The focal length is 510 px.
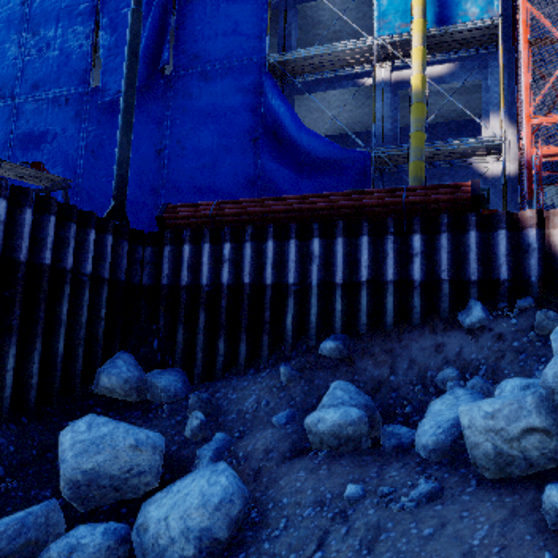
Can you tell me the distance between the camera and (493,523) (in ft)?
12.9

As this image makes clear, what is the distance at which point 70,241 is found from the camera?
31.9ft

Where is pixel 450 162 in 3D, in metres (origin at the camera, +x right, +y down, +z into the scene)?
(6.01, -4.05, 17.26)

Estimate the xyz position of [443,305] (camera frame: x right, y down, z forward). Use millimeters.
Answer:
(2991, 472, 9022)

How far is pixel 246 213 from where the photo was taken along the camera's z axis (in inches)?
434

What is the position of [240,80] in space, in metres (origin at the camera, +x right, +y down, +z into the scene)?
(-1.38, -7.34, 18.81)

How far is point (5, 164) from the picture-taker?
10.5 m

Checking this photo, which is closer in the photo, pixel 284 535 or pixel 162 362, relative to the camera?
pixel 284 535

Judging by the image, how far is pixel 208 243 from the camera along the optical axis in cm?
1112

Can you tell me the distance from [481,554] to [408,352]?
5.13 metres

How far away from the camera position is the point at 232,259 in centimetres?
1090

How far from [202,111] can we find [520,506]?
17925mm

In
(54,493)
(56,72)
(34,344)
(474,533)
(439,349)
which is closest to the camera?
(474,533)

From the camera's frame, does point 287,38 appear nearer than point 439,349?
No

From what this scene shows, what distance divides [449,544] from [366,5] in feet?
70.1

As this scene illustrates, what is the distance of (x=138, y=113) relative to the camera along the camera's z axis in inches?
803

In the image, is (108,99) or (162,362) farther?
(108,99)

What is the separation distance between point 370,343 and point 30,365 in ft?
19.4

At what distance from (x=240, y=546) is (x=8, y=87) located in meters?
24.3

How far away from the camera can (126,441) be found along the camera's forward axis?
6.92m

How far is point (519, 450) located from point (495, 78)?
52.5 feet

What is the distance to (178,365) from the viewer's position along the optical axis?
10947mm

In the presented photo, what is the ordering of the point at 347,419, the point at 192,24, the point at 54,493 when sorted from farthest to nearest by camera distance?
the point at 192,24 > the point at 54,493 > the point at 347,419
